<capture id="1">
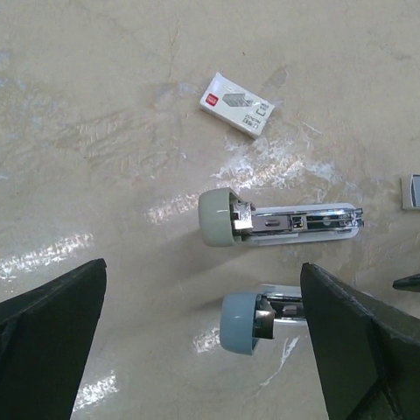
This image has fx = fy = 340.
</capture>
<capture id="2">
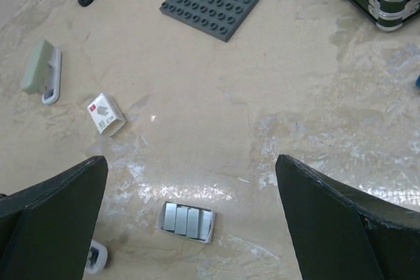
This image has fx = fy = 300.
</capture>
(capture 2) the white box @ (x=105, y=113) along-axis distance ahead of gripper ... 18 cm
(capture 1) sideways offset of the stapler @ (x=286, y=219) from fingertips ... 6 cm to the right
